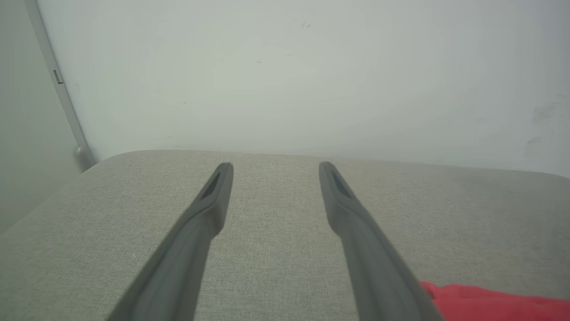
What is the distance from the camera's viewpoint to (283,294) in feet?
0.68

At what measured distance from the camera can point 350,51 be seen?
539 mm

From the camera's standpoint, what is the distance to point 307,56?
0.55 metres

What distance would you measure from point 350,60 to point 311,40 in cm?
10.9

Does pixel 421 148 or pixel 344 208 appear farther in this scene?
pixel 421 148

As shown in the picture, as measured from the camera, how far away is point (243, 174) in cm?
38.8

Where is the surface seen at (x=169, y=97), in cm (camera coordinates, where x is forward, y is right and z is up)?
(61.6, -32.3, 15.5)

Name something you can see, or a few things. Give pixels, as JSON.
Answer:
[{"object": "garment", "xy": [490, 303]}]

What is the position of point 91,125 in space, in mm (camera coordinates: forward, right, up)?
(675, -609, 84)

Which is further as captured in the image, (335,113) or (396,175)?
(335,113)

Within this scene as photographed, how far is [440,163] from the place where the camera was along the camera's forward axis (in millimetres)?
681

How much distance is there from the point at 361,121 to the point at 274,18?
1.150 ft

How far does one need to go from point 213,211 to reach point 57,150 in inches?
32.71

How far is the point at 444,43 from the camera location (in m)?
0.53

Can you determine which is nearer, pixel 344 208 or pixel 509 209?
pixel 344 208

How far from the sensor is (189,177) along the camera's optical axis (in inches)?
14.57

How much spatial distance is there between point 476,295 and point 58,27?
959 millimetres

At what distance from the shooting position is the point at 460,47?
527mm
